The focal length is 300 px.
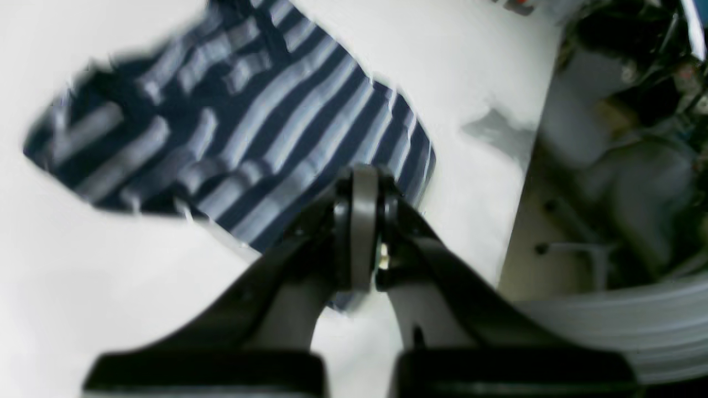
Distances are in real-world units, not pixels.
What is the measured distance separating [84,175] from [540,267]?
1660 millimetres

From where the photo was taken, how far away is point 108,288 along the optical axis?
0.20 m

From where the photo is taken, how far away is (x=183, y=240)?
0.777 ft

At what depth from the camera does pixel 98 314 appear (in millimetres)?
194

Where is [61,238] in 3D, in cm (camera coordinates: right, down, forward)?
(-20.6, 2.5, 20.4)

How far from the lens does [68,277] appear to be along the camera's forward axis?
0.20 metres

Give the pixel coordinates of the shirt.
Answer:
[238, 127]

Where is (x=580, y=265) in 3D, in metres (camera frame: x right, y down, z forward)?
(1.180, 0.336, 1.596)

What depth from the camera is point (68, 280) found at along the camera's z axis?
195 mm

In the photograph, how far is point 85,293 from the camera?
19.6 cm

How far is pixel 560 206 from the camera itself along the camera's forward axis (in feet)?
5.51

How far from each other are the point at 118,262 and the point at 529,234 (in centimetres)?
164.6

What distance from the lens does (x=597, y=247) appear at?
1.54m
